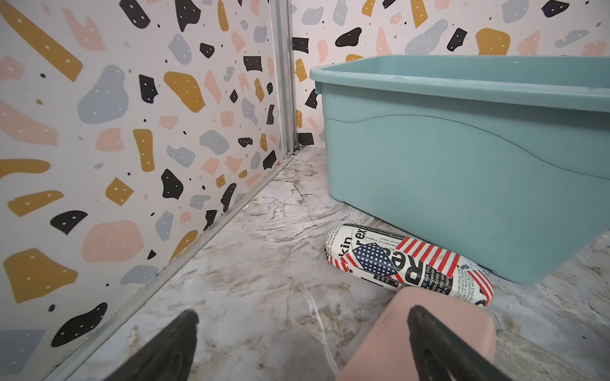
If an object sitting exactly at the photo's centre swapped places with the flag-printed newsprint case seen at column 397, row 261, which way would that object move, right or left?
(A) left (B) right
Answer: (B) right
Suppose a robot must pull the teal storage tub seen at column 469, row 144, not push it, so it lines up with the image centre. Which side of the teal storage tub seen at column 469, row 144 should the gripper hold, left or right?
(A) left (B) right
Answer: (A) left
